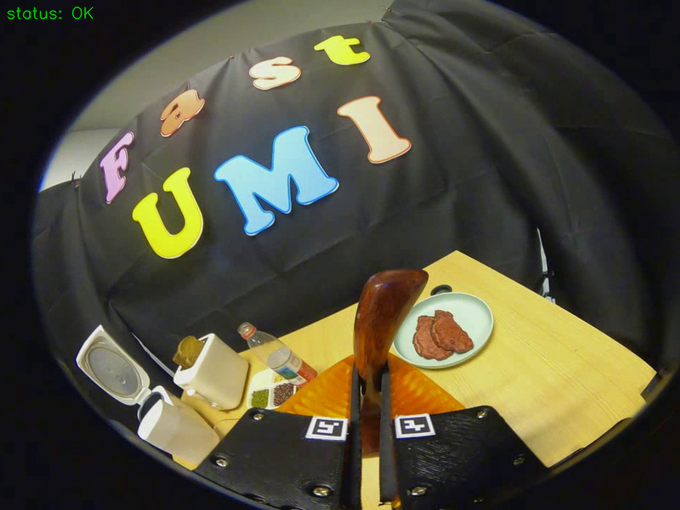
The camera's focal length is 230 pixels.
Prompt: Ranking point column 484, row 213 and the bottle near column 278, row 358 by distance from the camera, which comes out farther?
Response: point column 484, row 213

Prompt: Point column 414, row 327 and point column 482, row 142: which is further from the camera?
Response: point column 482, row 142

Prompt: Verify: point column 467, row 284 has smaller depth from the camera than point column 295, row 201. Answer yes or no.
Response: yes

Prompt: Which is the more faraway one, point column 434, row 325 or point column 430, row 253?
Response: point column 430, row 253

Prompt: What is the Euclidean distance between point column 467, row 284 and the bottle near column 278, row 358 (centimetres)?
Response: 45.8 cm

